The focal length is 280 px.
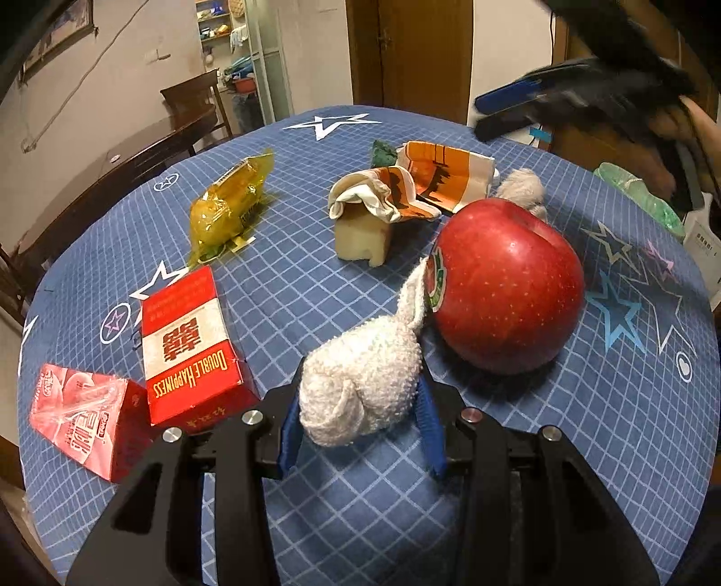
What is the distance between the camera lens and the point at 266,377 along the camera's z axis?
5.43 inches

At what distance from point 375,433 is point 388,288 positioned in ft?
0.291

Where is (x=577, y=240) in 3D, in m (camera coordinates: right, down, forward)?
(0.200, -0.057, 0.200)

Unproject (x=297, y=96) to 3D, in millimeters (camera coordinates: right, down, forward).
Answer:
(-579, -1768, 1875)

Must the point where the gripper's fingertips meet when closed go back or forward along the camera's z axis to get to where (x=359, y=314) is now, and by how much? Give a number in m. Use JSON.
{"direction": "forward", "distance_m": 0.031}

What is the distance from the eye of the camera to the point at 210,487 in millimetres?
101

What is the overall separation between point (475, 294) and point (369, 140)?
325 millimetres

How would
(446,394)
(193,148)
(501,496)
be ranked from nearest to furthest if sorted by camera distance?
(501,496), (446,394), (193,148)

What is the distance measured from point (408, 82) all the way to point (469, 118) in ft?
2.277

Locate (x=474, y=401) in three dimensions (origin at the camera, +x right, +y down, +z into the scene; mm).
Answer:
(55, 50, 125)

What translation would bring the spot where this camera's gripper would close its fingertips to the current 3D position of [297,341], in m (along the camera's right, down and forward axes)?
(-0.037, -0.012, 0.021)

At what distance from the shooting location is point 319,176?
0.270 meters

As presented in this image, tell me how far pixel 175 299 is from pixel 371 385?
0.431ft

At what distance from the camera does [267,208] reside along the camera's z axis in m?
0.239

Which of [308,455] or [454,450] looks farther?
[308,455]

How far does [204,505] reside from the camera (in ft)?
0.309

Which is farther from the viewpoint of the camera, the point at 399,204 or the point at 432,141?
the point at 432,141

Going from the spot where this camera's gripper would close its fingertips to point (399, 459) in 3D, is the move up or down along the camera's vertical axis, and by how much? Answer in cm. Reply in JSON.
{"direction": "down", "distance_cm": 3.7}

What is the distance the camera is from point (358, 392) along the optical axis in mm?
93

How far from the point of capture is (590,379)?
0.122 meters

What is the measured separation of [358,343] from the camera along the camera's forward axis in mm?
102

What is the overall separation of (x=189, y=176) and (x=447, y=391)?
0.425 m

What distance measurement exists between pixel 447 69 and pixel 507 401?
2018 millimetres

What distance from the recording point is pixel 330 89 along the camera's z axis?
1750mm

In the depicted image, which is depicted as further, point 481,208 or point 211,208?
point 211,208

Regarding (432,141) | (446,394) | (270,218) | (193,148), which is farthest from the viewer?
(193,148)

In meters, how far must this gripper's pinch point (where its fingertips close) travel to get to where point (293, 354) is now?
0.042
